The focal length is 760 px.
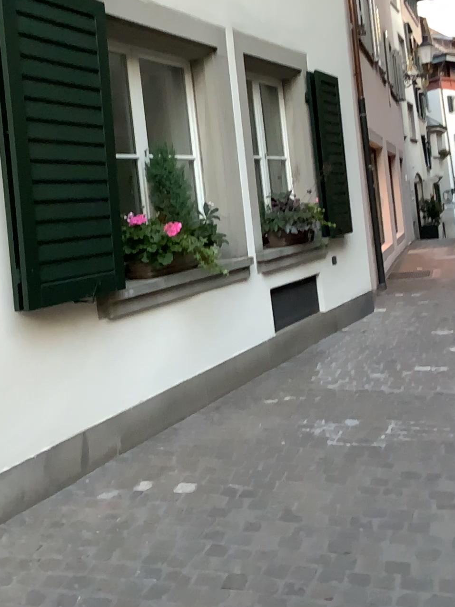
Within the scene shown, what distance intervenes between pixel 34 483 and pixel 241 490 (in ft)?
3.03

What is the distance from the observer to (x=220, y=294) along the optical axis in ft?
16.4

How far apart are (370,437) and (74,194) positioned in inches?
76.3

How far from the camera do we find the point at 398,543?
2.86 metres

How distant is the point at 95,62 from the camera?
367 cm

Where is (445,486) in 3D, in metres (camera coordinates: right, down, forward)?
(0.93, 0.78, 3.33)

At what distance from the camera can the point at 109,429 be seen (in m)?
3.99

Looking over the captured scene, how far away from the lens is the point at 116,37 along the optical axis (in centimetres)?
453

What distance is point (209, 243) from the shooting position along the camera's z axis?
16.0 feet

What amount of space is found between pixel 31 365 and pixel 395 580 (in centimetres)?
181

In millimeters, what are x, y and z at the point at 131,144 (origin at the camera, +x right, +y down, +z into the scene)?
(-608, -1002, 4711)

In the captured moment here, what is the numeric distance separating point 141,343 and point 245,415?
755 millimetres

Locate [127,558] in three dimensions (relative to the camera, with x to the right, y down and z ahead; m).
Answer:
(-0.37, 0.92, 2.85)

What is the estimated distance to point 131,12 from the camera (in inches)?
170

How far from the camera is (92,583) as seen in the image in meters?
2.69

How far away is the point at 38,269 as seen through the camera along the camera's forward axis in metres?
3.43
